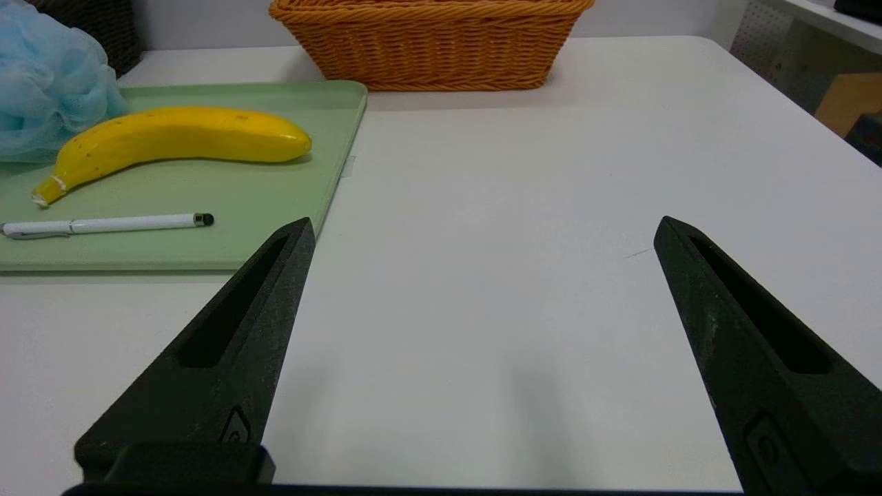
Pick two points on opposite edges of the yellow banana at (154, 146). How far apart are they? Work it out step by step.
True size ≈ 17.4 cm
Edge pixels: (55, 166), (289, 121)
Size in pixels = √((289 − 55)² + (166 − 121)²) = 238 px
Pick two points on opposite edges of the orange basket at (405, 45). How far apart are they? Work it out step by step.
True size ≈ 23.9 cm
Edge pixels: (302, 45), (561, 45)
Size in pixels = 561 − 302 = 259 px
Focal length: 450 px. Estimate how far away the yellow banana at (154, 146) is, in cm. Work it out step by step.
Depth = focal length × true size ÷ size in pixels = 450 × 17.4 ÷ 238 = 32.9 cm
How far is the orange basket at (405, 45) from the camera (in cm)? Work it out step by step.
Depth = focal length × true size ÷ size in pixels = 450 × 23.9 ÷ 259 = 41.5 cm
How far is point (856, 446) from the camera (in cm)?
6.2
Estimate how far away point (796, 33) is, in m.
0.744
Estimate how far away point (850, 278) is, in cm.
24.5
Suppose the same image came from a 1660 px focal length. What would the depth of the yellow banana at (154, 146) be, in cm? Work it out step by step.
Depth = focal length × true size ÷ size in pixels = 1660 × 17.4 ÷ 238 = 121.4 cm
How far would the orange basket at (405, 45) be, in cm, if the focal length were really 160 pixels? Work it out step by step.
Depth = focal length × true size ÷ size in pixels = 160 × 23.9 ÷ 259 = 14.8 cm
